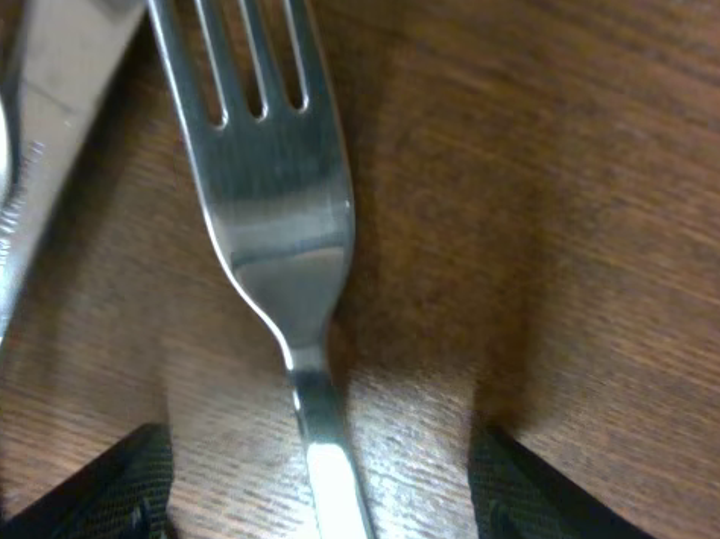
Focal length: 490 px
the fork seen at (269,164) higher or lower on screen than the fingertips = higher
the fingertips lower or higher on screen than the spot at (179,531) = higher
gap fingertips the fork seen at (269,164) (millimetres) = 54
